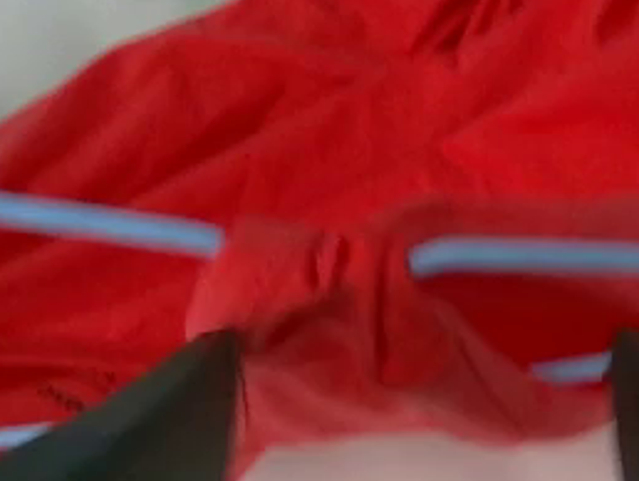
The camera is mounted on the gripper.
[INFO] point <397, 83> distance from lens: 0.35 meters
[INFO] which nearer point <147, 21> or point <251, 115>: point <251, 115>
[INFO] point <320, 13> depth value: 0.37 meters
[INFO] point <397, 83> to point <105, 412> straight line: 0.26 meters
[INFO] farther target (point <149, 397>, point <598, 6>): point <598, 6>
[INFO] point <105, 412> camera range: 0.11 meters
